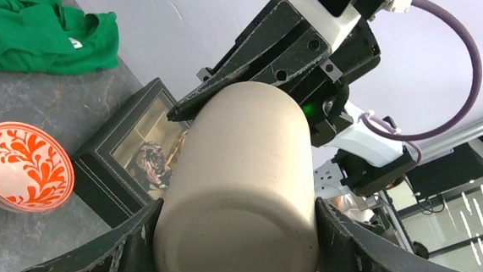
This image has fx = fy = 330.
Q1. How much more forward travel do the fingers need to be level with the red-and-white patterned bowl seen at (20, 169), in mm? No need to be exact.
A1. 181 mm

Q2. What is the lateral distance, with direction, from the gripper tips to the red-and-white patterned bowl, in mm? No need to be exact.
A2. Left 282 mm

